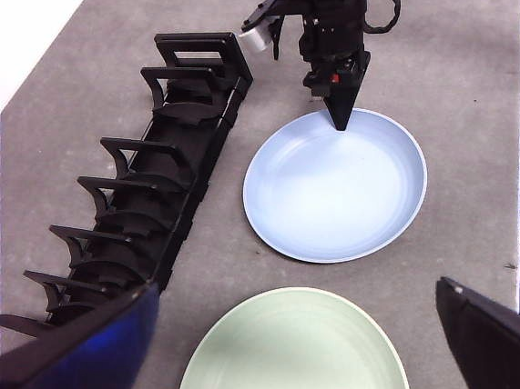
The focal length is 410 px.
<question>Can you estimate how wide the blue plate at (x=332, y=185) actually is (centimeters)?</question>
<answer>20.1cm.</answer>
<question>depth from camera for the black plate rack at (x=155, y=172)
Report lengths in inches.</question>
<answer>20.2in.</answer>
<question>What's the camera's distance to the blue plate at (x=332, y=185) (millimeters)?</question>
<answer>465mm.</answer>
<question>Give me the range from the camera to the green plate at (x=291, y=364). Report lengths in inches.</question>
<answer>14.9in.</answer>
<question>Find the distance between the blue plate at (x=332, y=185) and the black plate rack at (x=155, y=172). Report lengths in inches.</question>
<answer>8.8in.</answer>
